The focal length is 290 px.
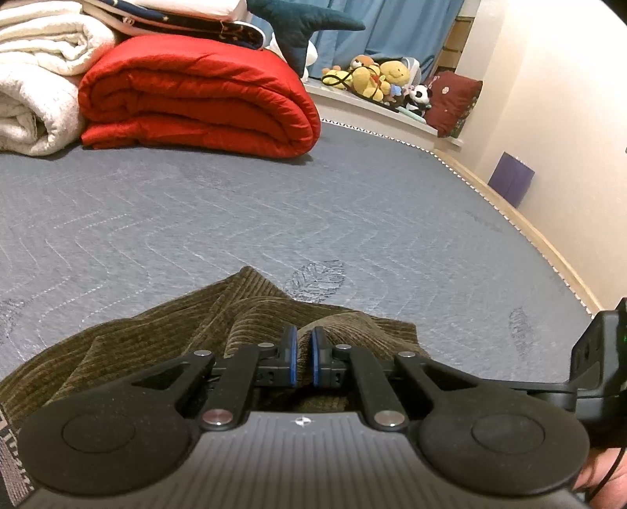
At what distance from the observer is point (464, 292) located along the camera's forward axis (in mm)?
467

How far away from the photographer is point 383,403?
6.5 cm

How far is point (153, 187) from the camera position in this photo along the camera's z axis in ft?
1.494

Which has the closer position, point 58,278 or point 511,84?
point 58,278

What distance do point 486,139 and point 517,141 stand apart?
19.6 centimetres

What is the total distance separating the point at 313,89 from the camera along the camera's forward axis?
1046 mm

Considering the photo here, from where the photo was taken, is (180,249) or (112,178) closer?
(180,249)

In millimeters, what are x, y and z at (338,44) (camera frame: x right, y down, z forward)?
(203, -1334, 1415)

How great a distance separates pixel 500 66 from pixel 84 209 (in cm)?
182.9

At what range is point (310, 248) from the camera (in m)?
0.442

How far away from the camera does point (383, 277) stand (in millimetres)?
436

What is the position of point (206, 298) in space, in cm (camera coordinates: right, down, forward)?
(-10.4, 3.8, 29.5)

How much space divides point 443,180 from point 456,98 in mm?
579

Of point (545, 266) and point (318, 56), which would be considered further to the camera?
point (318, 56)

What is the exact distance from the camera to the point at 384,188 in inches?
28.61

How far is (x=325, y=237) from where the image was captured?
47.5 centimetres

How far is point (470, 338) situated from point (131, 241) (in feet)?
1.652
